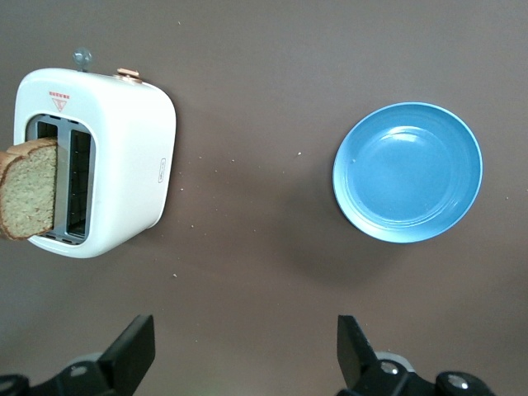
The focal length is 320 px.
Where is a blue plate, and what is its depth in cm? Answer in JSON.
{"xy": [408, 172], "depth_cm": 46.0}
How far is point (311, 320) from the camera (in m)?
0.548
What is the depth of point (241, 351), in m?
0.584
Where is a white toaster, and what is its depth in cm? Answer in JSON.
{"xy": [116, 157], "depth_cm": 36.2}
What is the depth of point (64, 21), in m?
0.485
